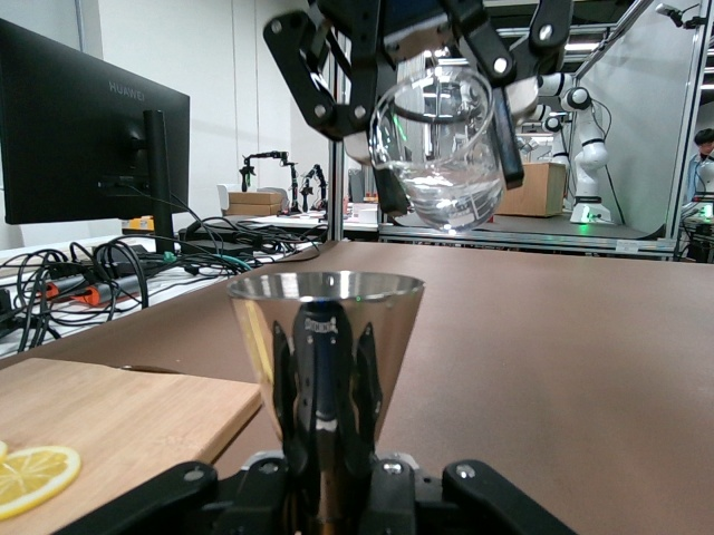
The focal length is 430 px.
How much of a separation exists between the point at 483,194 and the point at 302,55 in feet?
0.394

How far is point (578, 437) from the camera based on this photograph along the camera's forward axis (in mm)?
327

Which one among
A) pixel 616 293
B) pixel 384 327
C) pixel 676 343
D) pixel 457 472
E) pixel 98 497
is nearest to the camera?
pixel 384 327

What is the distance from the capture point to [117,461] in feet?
0.854

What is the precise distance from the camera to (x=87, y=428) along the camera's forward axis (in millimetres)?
295

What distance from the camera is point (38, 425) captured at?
0.296 metres

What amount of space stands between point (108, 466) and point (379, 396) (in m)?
0.242

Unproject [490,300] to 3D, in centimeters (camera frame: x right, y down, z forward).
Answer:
(21.5, 4.7, 71.9)

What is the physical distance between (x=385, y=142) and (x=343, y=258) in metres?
0.866

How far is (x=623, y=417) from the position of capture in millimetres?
356

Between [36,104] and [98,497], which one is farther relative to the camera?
[36,104]

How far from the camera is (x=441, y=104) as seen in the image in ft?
0.695

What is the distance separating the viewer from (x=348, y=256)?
110.8cm

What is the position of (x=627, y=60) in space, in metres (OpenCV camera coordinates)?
(1.538, -1.222, 2.470)

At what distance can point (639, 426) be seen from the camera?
0.343 metres

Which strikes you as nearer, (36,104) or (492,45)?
(492,45)

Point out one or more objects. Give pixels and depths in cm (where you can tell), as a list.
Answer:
- beaker (438, 146)
- cup (325, 334): 8.5 cm

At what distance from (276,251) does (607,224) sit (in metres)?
1.943
